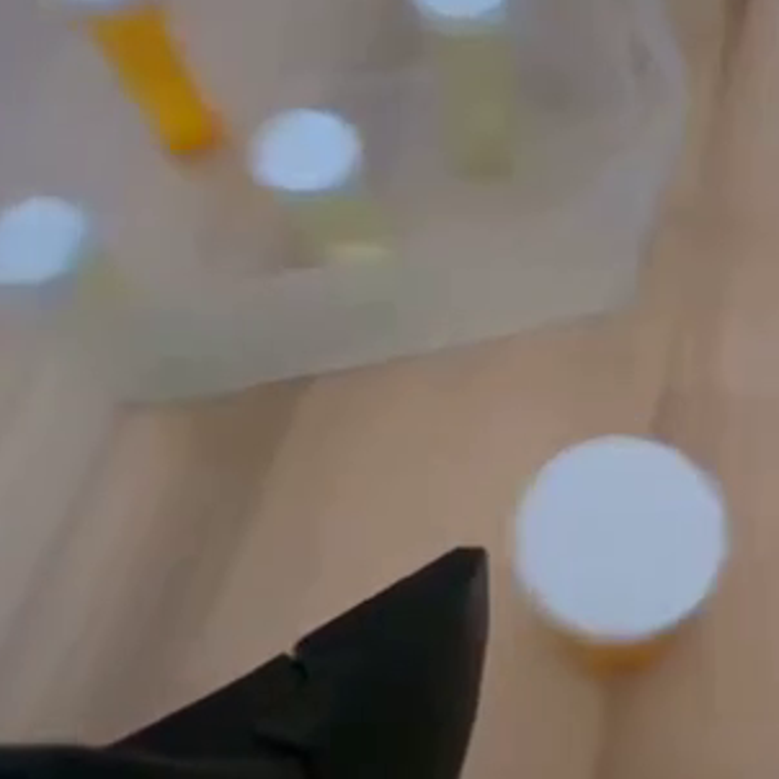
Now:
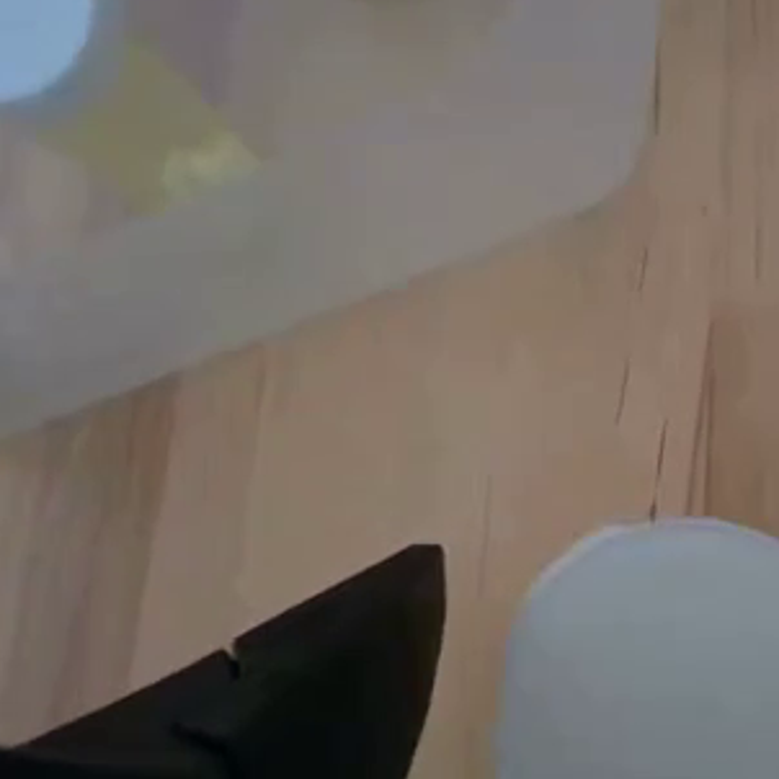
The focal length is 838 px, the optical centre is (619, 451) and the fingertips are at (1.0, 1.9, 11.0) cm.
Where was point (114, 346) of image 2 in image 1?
[273, 353]
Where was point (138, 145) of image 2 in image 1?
[343, 228]
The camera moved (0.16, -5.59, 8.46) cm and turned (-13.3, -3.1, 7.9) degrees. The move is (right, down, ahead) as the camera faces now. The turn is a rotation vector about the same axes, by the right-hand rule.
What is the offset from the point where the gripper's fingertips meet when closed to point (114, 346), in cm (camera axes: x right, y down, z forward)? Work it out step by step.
Same point in image 1: (273, 353)
Lens distortion: small
Without the rotation = (273, 353) rotated by (13.3, 3.1, -7.9) degrees = (286, 200)
Disparity in x = 286 - 114 = 172 px
Pixels from centre = 286 - 619 = -333 px
Depth = (focal length * move right - pixels from centre * move ahead) / disparity = (838 * 0.16 - (-333) * 8.46) / 172 = (134.08 - (-2817.18)) / 172 = 2951.26 / 172 = 17.2 cm
Right of the camera = (x - centre x) * depth / focal length = (114 - 619) * 17.2 / 838 = -10.4 cm
Down from the camera = (y - centre y) * depth / focal length = (346 - 451) * 17.2 / 838 = -2.2 cm
Offset = (right, down, depth) - fingertips = (-10.4, -2.2, 17.2) - (1.0, 1.9, 11.0) = (-11.4, -4.1, 6.2) cm
Would closing now pinch that exact spot? no
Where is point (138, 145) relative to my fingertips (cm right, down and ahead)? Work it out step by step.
Same point in image 1: (343, 228)
Lens distortion: small
Without the rotation = (343, 228) rotated by (13.3, 3.1, -7.9) degrees = (327, 51)
Disparity in x = 327 - 138 = 189 px
Pixels from centre = 327 - 619 = -292 px
Depth = (focal length * move right - pixels from centre * move ahead) / disparity = (838 * 0.16 - (-292) * 8.46) / 189 = (134.08 - (-2470.32)) / 189 = 2604.4 / 189 = 13.8 cm
Right of the camera = (x - centre x) * depth / focal length = (138 - 619) * 13.8 / 838 = -7.9 cm
Down from the camera = (y - centre y) * depth / focal length = (145 - 451) * 13.8 / 838 = -5.0 cm
Offset = (right, down, depth) - fingertips = (-7.9, -5.0, 13.8) - (1.0, 1.9, 11.0) = (-8.9, -6.9, 2.8) cm
Would closing now pinch that exact spot? no
